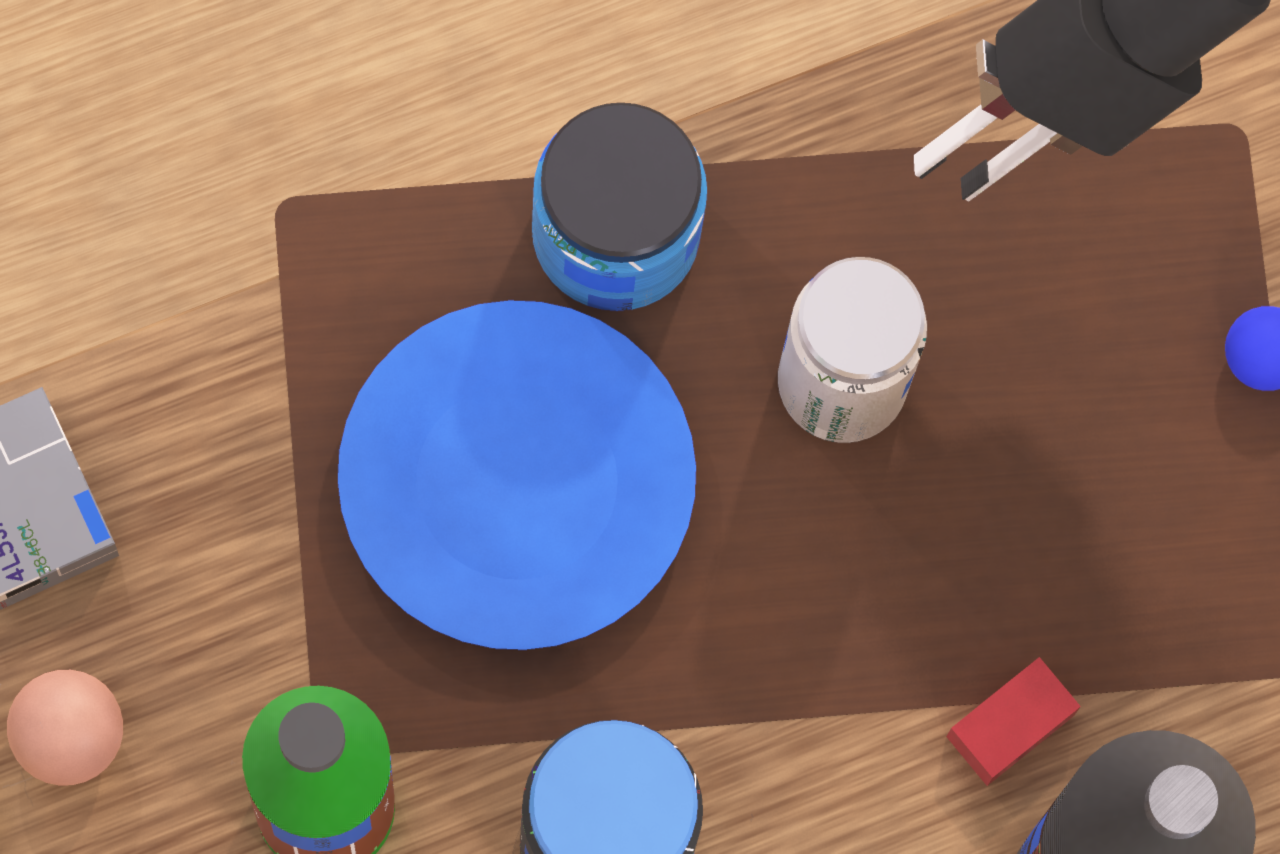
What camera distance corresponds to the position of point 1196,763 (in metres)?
2.124

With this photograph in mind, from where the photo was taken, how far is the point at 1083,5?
7.352 feet

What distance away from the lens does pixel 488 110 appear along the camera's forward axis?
10.923 ft

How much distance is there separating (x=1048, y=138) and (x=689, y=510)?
0.858 feet

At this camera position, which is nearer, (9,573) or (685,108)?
(9,573)

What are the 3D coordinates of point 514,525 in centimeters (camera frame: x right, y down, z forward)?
(-6.3, 4.9, 240.5)

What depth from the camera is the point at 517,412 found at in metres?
2.419

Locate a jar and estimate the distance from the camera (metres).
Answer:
(618, 206), 2.348 metres

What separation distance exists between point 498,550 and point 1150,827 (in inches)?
17.47

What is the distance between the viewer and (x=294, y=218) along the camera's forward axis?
2443 millimetres

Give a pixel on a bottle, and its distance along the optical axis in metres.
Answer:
(1149,802), 2.072 metres

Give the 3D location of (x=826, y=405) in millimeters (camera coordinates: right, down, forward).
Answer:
(92, -11, 2354)

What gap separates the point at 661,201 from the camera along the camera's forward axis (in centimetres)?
234.9

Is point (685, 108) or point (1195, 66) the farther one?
point (685, 108)

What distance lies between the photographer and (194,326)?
2.428m

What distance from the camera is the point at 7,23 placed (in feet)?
10.934

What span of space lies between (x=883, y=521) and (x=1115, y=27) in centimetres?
31.1

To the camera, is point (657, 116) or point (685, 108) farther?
point (685, 108)

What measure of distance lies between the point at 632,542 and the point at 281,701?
0.245 meters
